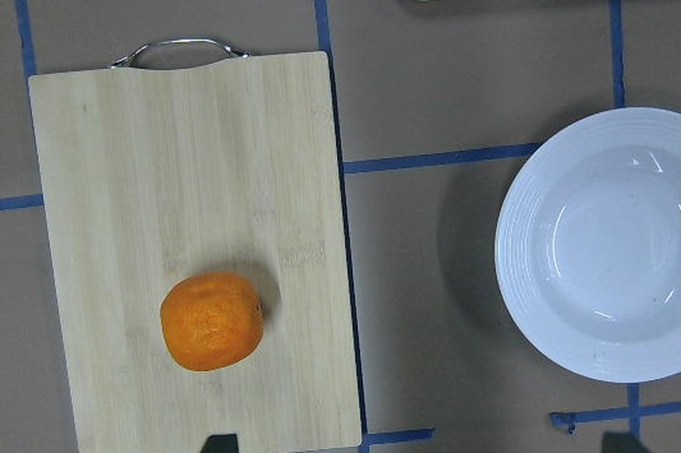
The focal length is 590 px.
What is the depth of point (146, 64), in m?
0.482
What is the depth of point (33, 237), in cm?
49.7
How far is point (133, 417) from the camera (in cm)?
50.5
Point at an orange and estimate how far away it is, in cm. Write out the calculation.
Position in the image: (212, 320)
Opposite edges: (162, 333), (261, 308)
Apparent span = √((261 − 162)² + (333 − 308)²) = 102 px
Physical span ≈ 7.4 cm
Distance from the camera = focal length × physical span ÷ apparent span = 590 × 7.4 ÷ 102 = 42.8 cm
